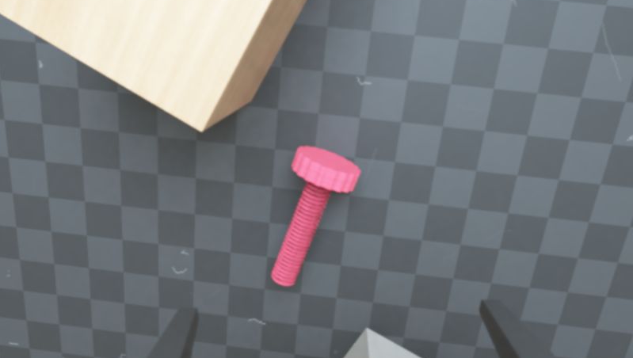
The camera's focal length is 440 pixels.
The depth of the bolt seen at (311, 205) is 6.3 inches.
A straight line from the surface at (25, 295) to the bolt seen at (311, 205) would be 5.6 inches long.
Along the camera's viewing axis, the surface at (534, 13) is 6.0 inches out.
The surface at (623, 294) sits 7.1 inches from the camera.
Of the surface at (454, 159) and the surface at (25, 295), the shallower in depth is the surface at (454, 159).
